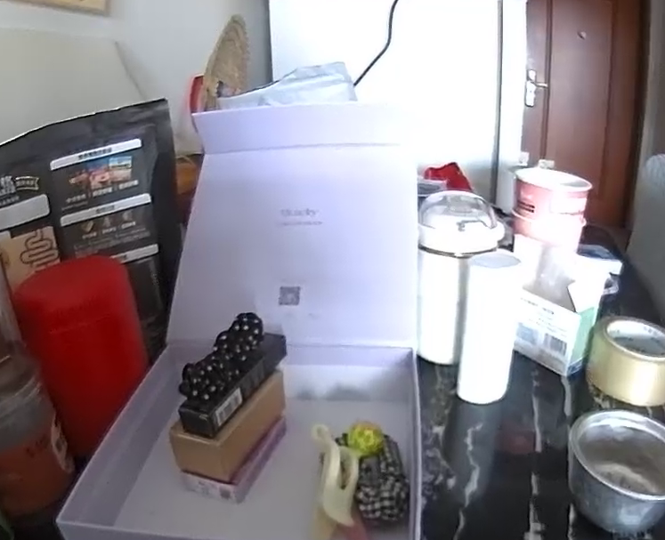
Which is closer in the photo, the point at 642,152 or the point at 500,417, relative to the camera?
the point at 500,417

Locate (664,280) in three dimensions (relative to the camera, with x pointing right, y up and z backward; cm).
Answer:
(51.8, 1.4, -75.7)

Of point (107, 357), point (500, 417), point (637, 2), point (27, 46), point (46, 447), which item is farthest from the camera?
point (637, 2)

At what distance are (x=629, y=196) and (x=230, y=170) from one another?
379.6 centimetres

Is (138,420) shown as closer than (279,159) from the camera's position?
Yes

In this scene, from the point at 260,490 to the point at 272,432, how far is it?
5.3cm

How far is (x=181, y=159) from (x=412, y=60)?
21.08 inches

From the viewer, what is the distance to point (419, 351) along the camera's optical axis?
54.2 cm

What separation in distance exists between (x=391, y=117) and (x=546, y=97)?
3560 mm

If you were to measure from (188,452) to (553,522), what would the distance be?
268 mm

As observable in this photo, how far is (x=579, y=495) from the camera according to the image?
33.3 cm

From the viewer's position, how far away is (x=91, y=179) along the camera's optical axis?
1.560 ft

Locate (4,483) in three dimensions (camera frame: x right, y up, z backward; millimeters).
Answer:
(-242, -138, -325)

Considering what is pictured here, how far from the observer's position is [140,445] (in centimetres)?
40.6

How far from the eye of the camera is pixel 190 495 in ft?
1.23

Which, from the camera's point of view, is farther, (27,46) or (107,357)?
(27,46)

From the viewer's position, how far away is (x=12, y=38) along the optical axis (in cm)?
53.2

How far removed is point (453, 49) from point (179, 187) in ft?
2.08

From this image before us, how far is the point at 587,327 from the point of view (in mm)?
509

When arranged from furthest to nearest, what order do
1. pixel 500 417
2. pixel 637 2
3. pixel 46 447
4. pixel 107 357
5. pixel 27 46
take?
pixel 637 2, pixel 27 46, pixel 500 417, pixel 107 357, pixel 46 447

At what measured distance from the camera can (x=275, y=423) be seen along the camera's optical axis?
42.8 centimetres

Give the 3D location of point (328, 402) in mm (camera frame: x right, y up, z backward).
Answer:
(-4, -118, -479)

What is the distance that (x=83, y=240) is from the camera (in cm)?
47.7
